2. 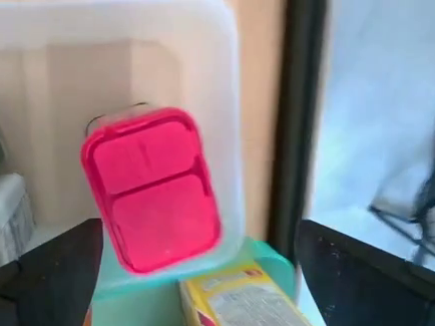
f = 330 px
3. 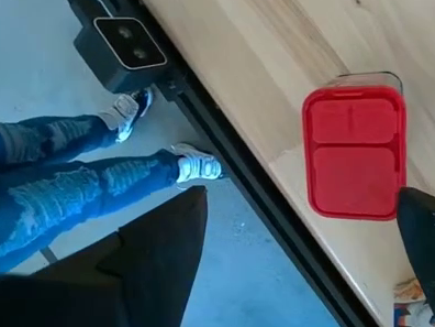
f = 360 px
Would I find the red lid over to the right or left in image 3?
Right
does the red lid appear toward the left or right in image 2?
Left
